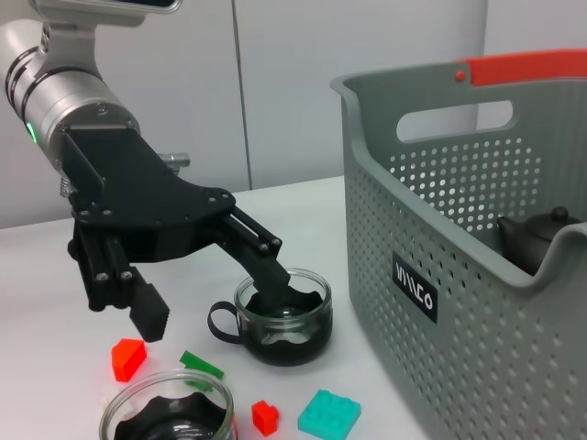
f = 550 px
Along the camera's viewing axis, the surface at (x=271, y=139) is 75.7cm out.
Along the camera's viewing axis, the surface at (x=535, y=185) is 53.1cm out.
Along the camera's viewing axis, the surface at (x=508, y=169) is 52.0cm out.
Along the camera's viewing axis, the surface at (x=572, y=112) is 49.7cm out.
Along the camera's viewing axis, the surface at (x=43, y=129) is 34.6cm out.
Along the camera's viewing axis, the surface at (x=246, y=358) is 43.5cm out.
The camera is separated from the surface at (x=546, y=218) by 50.6cm.
